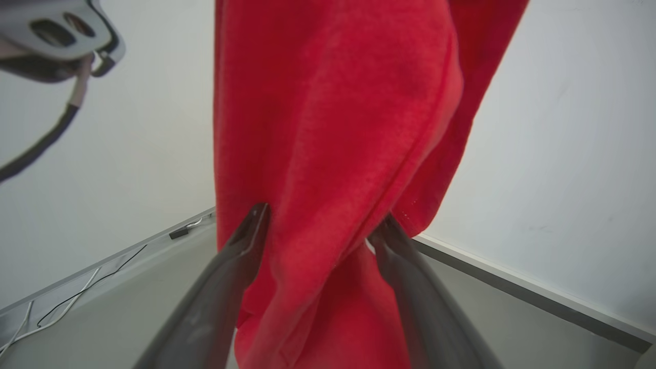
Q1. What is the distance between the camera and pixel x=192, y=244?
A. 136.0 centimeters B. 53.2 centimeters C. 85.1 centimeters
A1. C

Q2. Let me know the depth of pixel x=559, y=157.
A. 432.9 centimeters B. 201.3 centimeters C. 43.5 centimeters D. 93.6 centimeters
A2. C

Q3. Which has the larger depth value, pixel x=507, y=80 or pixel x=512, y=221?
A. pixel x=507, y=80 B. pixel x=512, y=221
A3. B

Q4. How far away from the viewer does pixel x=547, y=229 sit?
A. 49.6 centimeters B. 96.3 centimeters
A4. A

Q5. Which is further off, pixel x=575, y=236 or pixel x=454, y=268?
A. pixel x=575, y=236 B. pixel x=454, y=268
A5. B

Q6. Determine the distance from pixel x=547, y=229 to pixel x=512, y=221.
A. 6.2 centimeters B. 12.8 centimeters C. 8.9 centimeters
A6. A

